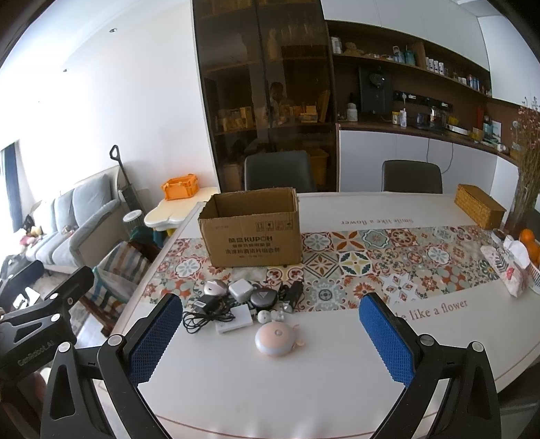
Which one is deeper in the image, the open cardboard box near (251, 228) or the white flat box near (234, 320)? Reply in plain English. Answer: In this photo, of the white flat box near (234, 320) and the open cardboard box near (251, 228), the more distant one is the open cardboard box.
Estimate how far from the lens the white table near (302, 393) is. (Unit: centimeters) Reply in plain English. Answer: From the viewpoint of this photo, the white table near (302, 393) is 25.5 cm away.
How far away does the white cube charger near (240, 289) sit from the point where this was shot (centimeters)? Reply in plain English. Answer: The estimated depth of the white cube charger near (240, 289) from the camera is 43.9 cm.
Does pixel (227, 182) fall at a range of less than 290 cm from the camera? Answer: Yes
